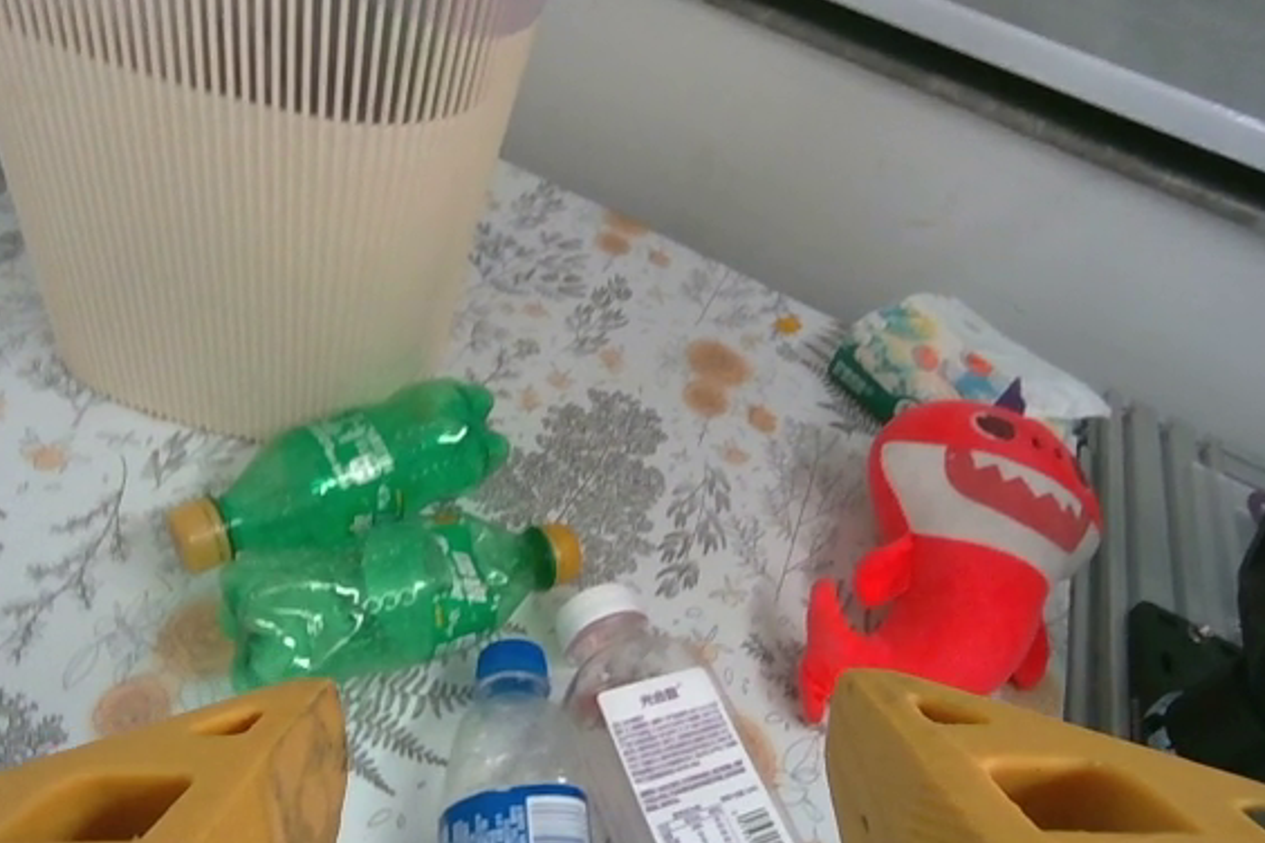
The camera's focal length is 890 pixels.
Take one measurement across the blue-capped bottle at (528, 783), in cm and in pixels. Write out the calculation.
True size ≈ 4.8 cm
Endpoints: (445, 783), (575, 783)
Apparent size = 575 - 445 = 130 px
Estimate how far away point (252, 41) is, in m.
0.302
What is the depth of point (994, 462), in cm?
44.9
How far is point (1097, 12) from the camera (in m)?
0.606
